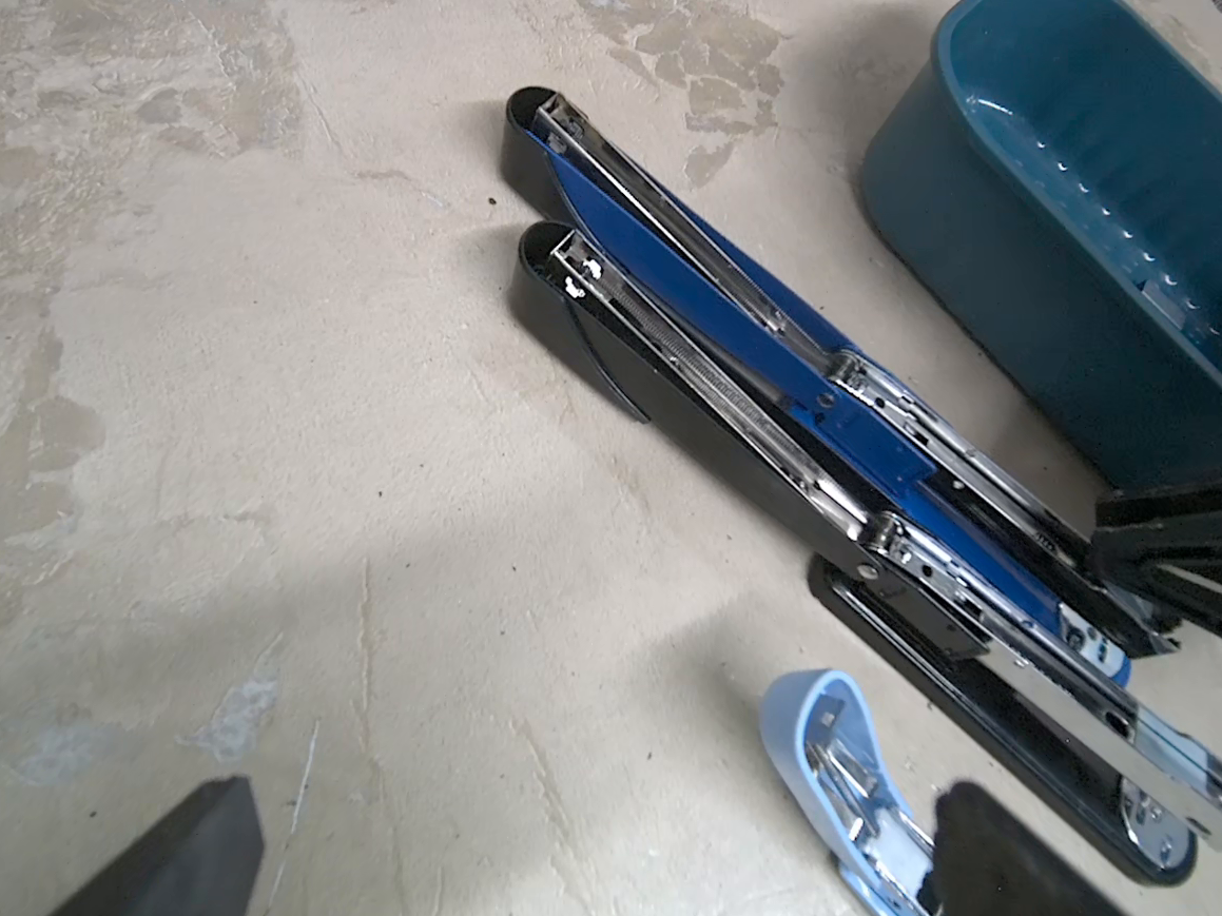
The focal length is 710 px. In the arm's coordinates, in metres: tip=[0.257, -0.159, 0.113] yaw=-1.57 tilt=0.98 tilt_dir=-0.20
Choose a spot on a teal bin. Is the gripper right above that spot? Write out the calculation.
Teal bin: pixel (1047, 210)
Where the gripper would land: (468, 822)
Offset right in the image ≈ 0.176 m
Offset up in the image ≈ 0.174 m
Image right, in the arm's axes = (cos(yaw), sin(yaw)) = (cos(-1.57), sin(-1.57)) = (0.001, -1.000)
Image up, in the arm's axes = (-sin(yaw), cos(yaw)) = (1.000, 0.001)
Move = offset right × image right + offset up × image up = 0.176 × (0.001, -1.000) + 0.174 × (1.000, 0.001) = (0.174, -0.176) m
Target = tip + move = (0.257, -0.159) + (0.174, -0.176) = (0.431, -0.335) m
Distance to move = √(0.174² + (-0.176)²) = 0.247 m
Lined up (within 0.02 m)? 0.247 ≥ 0.02, so no
